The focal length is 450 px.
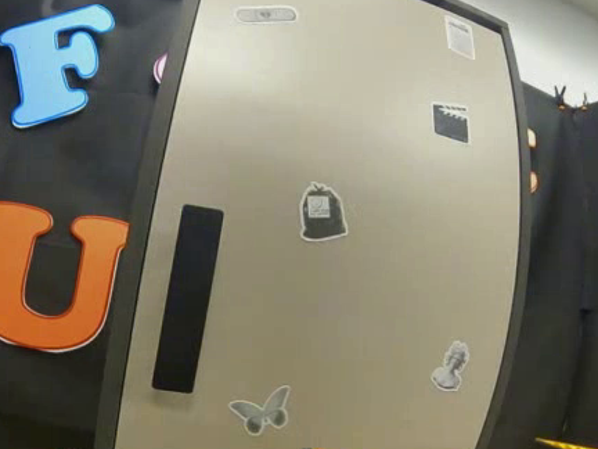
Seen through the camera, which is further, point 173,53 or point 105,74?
point 105,74

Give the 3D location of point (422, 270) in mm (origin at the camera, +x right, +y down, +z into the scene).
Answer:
(110, 44, 379)

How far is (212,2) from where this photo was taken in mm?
365

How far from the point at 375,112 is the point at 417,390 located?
0.28m

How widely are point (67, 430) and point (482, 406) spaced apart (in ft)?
2.28

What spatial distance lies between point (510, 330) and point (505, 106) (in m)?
0.27

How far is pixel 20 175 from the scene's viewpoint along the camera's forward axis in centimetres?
71.0

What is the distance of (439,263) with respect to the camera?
38.5cm

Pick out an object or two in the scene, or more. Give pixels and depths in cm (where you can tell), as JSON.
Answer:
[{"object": "tall beige cabinet", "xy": [332, 313], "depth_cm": 34.9}, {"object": "dark vertical handle", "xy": [188, 298], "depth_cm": 31.7}, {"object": "clamp", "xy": [579, 101]}]

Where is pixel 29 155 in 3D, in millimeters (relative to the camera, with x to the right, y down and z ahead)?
(-503, -162, 724)

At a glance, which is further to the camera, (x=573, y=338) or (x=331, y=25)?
(x=573, y=338)

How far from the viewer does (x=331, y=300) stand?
350mm

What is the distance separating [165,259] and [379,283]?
0.18 m

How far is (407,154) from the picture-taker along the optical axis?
0.39 m

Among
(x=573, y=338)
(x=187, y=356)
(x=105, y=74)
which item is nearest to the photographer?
(x=187, y=356)

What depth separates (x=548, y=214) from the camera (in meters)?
1.19

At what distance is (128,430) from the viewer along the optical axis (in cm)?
28.5

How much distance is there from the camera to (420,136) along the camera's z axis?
0.40 metres
